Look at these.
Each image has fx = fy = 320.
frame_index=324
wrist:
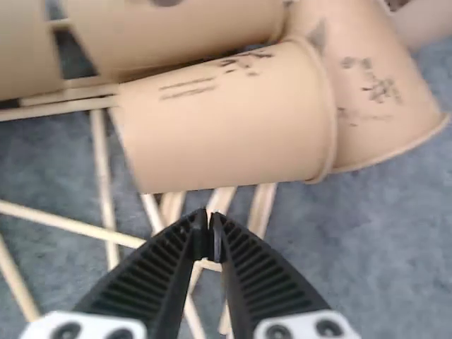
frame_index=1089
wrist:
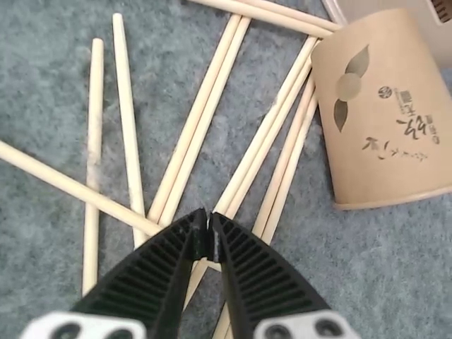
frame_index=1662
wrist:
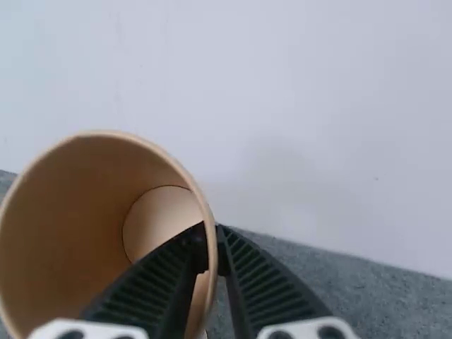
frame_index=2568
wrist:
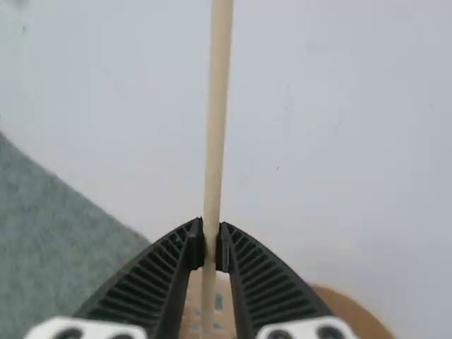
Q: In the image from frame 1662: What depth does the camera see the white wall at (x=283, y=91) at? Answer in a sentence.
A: Its depth is about 30.3 cm.
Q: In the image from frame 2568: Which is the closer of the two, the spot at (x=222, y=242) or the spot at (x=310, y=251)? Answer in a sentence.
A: Pretty sure it's the spot at (x=222, y=242).
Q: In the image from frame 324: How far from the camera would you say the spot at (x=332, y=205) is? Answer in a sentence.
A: It's about 21.9 cm away.
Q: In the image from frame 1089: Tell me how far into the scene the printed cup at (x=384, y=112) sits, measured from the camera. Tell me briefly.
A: Depth: 14.4 cm.
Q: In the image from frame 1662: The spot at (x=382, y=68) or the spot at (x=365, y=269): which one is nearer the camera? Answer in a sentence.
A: The spot at (x=382, y=68) is in front.
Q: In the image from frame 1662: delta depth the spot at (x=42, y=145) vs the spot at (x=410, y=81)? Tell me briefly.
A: Something like 13.3 cm.
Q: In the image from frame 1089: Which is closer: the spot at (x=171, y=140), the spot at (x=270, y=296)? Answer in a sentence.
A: The spot at (x=270, y=296) sits closer.
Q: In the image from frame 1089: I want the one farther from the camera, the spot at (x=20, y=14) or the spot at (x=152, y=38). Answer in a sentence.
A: The spot at (x=152, y=38) is the more distant one.
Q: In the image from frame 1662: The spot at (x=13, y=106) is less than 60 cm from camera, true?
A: yes
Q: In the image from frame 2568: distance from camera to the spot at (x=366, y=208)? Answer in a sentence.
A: I'd estimate 28.9 cm.
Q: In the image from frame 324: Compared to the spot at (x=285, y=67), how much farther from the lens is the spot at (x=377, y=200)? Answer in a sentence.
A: It's 9.5 cm farther away.
